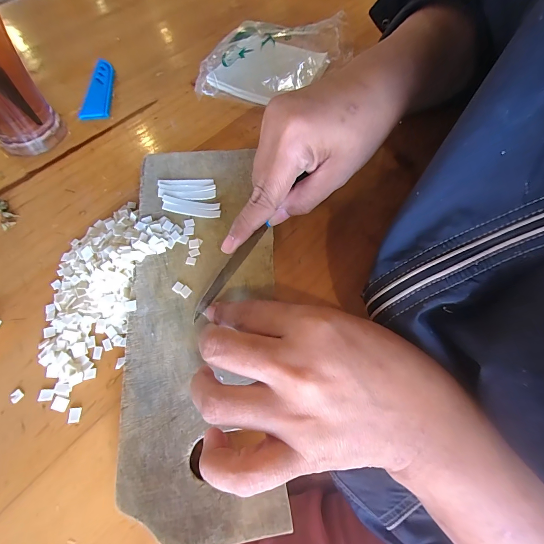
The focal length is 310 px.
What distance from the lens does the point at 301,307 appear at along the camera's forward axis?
0.152 m

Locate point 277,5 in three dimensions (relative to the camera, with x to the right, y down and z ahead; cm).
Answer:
(0.7, -34.4, 39.7)

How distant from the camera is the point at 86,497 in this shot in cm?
17.2

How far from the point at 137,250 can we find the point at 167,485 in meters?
0.145

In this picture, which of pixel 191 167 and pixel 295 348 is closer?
pixel 295 348

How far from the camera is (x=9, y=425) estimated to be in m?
0.186

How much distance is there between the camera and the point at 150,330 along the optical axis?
0.199 m

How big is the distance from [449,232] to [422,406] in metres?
0.090

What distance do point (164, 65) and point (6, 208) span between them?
21.6 centimetres

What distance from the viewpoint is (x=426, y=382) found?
14.5 centimetres

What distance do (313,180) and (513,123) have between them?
0.104 m

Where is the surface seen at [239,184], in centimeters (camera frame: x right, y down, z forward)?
(-2.6, -7.2, 25.1)

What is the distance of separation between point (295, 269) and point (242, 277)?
0.044 meters

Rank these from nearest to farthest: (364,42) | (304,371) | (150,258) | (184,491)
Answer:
(304,371) → (184,491) → (150,258) → (364,42)

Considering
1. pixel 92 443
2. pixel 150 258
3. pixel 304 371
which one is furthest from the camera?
pixel 150 258

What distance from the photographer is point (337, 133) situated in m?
0.180

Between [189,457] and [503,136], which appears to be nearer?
[503,136]

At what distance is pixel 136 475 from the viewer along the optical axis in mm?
164

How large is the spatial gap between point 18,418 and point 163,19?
1.423 ft

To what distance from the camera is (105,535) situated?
6.51 inches

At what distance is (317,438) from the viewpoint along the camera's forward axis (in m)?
0.133

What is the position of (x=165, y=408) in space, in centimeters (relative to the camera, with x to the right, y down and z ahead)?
(-6.2, 7.9, 18.0)

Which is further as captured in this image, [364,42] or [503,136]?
[364,42]
